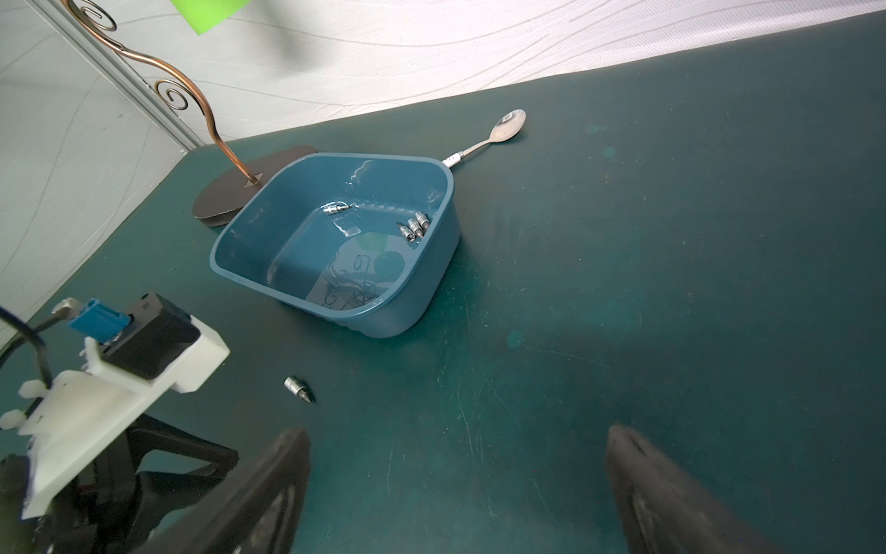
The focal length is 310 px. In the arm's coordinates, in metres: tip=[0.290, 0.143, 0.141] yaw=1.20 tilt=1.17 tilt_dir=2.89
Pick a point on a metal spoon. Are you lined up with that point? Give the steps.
Metal spoon: at (512, 122)
Spot straight below the gripper: (505, 500)
Offset right in the picture: about 0.054 m
Offset up in the picture: about 0.370 m
Picture right, in the arm's axes = (cos(yaw), sin(yaw)) = (cos(1.20), sin(1.20)) = (0.362, 0.932)
Picture up, in the arm's axes = (-sin(yaw), cos(yaw)) = (-0.932, 0.362)
Move = offset right * picture right + offset up * picture up = 0.054 * (0.362, 0.932) + 0.370 * (-0.932, 0.362) = (-0.325, 0.184) m
Target = tip + move = (0.290, 0.143) + (-0.325, 0.184) = (-0.035, 0.327) m
Distance to move = sqrt((-0.325)^2 + 0.184^2) = 0.373 m
Lined up (within 0.02 m)? 0.373 >= 0.02, so no
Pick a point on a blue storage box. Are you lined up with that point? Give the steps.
Blue storage box: at (339, 264)
Spot straight below the gripper: (505, 500)
Offset right in the picture: about -0.161 m
Offset up in the picture: about 0.207 m
Picture right, in the arm's axes = (cos(yaw), sin(yaw)) = (cos(1.20), sin(1.20)) = (0.362, 0.932)
Picture up, in the arm's axes = (-sin(yaw), cos(yaw)) = (-0.932, 0.362)
Move = offset right * picture right + offset up * picture up = -0.161 * (0.362, 0.932) + 0.207 * (-0.932, 0.362) = (-0.251, -0.075) m
Target = tip + move = (0.290, 0.143) + (-0.251, -0.075) = (0.039, 0.068) m
Distance to move = sqrt((-0.251)^2 + (-0.075)^2) = 0.262 m
Lined up (within 0.02 m)? 0.262 >= 0.02, so no
